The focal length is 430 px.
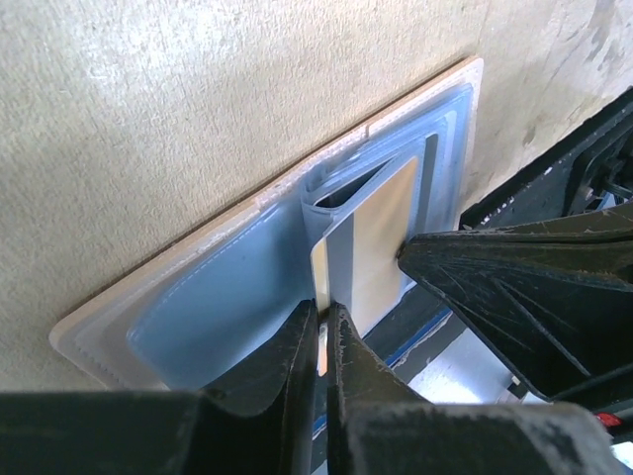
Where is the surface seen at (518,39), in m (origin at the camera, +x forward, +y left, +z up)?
(0.170, -0.084, 0.082)

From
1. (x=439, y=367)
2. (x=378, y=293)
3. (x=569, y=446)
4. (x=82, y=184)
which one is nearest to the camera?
(x=569, y=446)

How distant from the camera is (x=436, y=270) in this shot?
0.164 meters

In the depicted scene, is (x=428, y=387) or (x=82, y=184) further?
(x=428, y=387)

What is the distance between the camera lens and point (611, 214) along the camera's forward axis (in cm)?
13.9

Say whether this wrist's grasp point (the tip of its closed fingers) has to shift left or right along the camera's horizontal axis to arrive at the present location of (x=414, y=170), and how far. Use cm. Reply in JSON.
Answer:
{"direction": "right", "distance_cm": 3.3}

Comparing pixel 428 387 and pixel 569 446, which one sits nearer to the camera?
pixel 569 446

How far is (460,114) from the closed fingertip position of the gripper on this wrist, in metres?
0.089

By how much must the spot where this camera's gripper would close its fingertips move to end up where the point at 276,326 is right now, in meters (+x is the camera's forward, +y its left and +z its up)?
(0.005, 0.017, -0.006)

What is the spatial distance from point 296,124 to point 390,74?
0.038 m

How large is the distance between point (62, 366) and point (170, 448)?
0.098m

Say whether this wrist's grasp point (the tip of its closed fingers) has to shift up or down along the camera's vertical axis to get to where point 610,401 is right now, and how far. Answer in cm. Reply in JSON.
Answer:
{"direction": "down", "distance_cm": 3.0}

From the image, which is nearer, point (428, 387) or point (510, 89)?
point (510, 89)

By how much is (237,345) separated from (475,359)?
1.058 feet

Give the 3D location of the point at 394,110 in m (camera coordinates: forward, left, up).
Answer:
(0.139, -0.026, 0.042)

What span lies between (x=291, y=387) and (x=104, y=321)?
0.056 meters

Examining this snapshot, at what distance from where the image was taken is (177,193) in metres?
0.106

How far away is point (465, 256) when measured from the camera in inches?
5.99

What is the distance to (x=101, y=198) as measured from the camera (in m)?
0.095

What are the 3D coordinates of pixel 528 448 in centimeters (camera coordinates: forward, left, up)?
(2.9, -1.5, -1.5)

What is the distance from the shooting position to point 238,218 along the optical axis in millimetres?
117

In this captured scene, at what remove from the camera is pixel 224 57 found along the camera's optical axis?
96 mm

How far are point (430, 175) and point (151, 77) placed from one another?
106 millimetres

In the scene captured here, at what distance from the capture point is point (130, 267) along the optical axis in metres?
0.109

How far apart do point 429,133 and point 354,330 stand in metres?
0.077

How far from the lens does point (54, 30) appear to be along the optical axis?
0.075 metres

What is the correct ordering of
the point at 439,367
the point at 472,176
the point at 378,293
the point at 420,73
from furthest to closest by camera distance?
the point at 439,367, the point at 472,176, the point at 378,293, the point at 420,73
